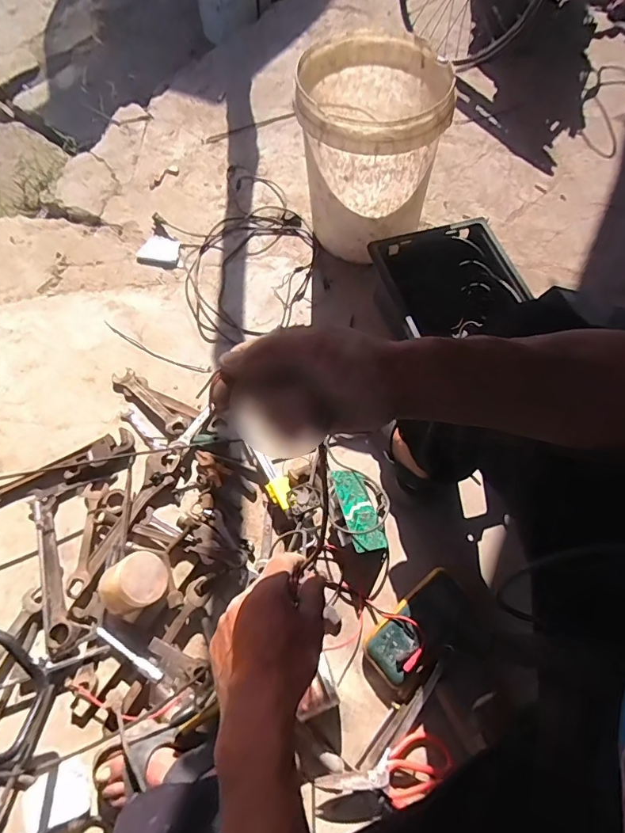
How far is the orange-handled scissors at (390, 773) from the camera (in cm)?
67.1
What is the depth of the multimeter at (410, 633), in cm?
74.9
